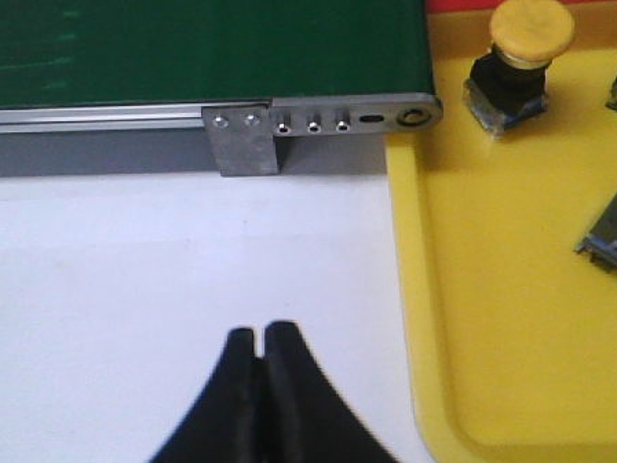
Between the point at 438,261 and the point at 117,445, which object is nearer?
the point at 117,445

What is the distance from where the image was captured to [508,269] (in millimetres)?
351

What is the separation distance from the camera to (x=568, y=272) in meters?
0.35

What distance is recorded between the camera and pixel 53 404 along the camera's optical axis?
335 millimetres

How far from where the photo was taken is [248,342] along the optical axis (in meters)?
0.11

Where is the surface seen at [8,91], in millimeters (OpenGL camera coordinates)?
(-149, 70, -326)

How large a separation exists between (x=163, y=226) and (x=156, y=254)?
0.054 ft

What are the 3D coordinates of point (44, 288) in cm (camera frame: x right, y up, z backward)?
(-14.3, -3.1, -36.1)

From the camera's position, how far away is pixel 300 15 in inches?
13.25

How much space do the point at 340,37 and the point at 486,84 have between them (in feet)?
0.28

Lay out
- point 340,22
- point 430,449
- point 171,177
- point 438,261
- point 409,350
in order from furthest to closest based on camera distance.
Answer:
point 171,177
point 438,261
point 340,22
point 409,350
point 430,449

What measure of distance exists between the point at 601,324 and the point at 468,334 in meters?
0.06

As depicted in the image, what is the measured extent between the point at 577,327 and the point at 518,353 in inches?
1.25

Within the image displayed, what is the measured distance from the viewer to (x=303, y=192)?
37.8cm

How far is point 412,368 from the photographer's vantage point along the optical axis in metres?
0.31

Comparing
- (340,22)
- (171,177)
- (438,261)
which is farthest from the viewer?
(171,177)

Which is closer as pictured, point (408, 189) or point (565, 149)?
point (408, 189)

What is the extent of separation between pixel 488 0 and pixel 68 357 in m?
0.30

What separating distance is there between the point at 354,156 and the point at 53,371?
198 mm

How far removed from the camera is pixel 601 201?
0.36 metres

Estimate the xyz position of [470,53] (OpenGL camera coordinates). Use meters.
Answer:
(0.096, 0.106, -0.402)

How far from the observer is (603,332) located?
1.103 feet

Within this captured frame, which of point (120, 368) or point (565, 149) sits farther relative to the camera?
point (565, 149)
